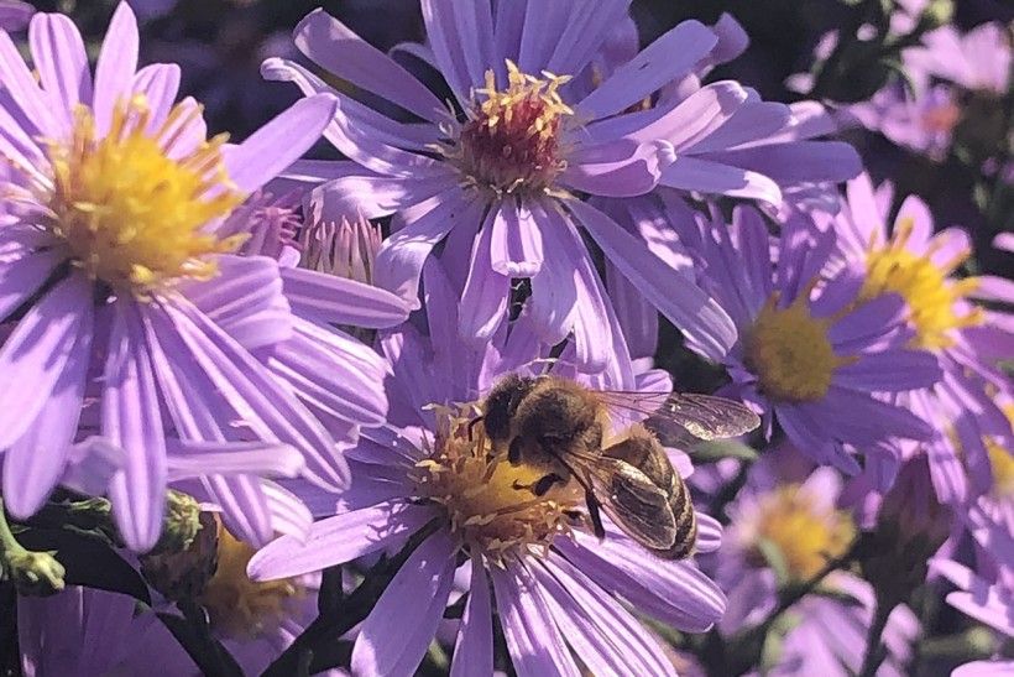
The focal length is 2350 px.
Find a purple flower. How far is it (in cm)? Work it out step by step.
Position in the image: (811, 339)
Opposite edges: (705, 220), (890, 438)
Size in pixels = sqrt((890 - 705)^2 + (438 - 220)^2) = 286 px
Physical size: about 1.8 cm
Distance = focal length * physical size / size in pixels = 2350 * 1.8 / 286 = 14.8 cm
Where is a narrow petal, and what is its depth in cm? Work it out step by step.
Position in the image: (134, 431)
Opposite edges: (124, 300), (144, 550)
Size in pixels = sqrt((144 - 124)^2 + (550 - 300)^2) = 251 px
Physical size: about 1.1 cm
Distance = focal length * physical size / size in pixels = 2350 * 1.1 / 251 = 10.3 cm
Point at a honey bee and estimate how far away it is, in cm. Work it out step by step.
Position in the image: (617, 465)
Opposite edges: (481, 406), (689, 493)
Size in pixels = sqrt((689 - 481)^2 + (493 - 406)^2) = 225 px
Physical size: about 1.2 cm
Distance = focal length * physical size / size in pixels = 2350 * 1.2 / 225 = 12.5 cm
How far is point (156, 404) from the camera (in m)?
0.107
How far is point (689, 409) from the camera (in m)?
0.125
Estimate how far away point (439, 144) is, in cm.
13.5
